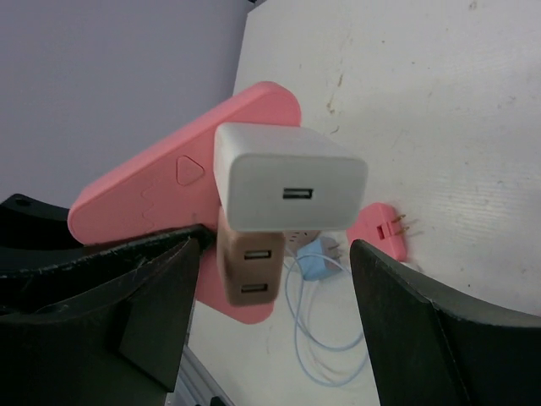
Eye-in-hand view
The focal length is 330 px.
Would pushing the small pink connector near x=378, y=226 away from the white plug near x=286, y=179 send it rightward in this image?

yes

Turn this picture upside down. Is the small pink connector near x=378, y=226 then on the left or right of the white plug near x=286, y=179?

left

Which of the small pink connector near x=378, y=226 or the white plug near x=286, y=179 could the wrist camera touch with a longer straight move?

the small pink connector

Applying a synthetic depth-of-field filter focused right near the lens, which would lose more detail, the small pink connector near x=378, y=226 or the white plug near x=286, y=179?

the small pink connector

